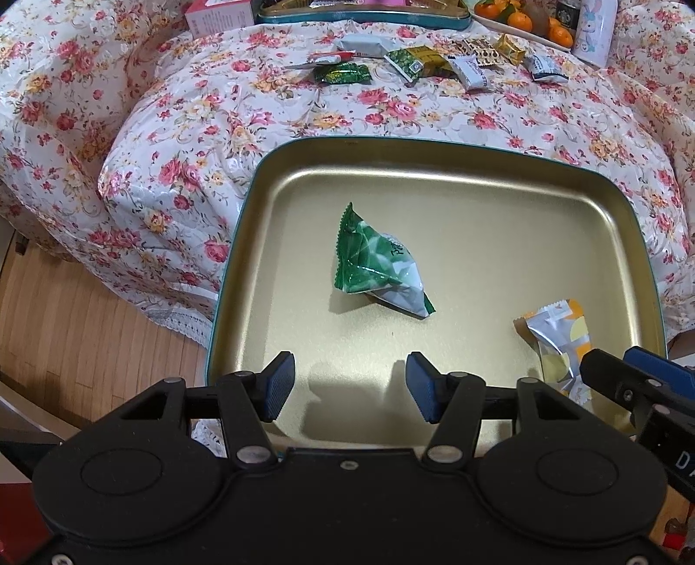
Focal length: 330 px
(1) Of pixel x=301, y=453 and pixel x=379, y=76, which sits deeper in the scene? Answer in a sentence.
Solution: My answer is pixel x=379, y=76.
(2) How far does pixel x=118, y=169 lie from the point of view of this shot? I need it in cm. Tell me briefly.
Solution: Somewhere near 25.4 cm.
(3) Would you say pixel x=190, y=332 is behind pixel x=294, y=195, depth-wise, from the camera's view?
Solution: yes
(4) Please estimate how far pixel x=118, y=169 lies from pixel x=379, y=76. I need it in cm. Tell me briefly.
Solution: About 28.9 cm, straight-line.
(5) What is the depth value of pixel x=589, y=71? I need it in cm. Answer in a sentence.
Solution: The camera is 31.6 cm from pixel x=589, y=71.
